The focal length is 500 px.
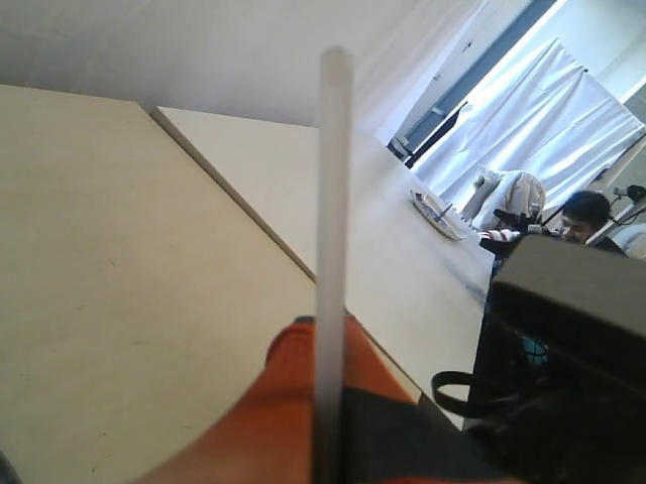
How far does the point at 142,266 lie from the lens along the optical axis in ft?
1.78

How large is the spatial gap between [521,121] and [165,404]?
9.206ft

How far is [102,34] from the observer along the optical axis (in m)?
0.80

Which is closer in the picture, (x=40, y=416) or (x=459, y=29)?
(x=40, y=416)

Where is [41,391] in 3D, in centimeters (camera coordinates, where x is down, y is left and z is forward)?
(12.5, 20.4, 36.4)

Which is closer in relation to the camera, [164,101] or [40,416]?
[40,416]

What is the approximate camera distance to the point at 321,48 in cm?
129.4

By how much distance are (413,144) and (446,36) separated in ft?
5.69

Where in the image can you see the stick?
(331, 182)

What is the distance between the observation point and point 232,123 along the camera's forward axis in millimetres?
1039

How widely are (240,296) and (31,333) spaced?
0.852ft

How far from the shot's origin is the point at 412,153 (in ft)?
10.66

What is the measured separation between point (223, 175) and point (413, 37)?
1053 mm

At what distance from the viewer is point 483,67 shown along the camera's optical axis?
3391 millimetres

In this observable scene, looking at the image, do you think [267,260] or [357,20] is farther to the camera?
[357,20]

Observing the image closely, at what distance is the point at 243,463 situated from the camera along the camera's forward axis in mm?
62

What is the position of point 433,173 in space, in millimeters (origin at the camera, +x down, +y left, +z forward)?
(-280, -687, 3066)

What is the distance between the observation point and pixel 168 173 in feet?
2.41
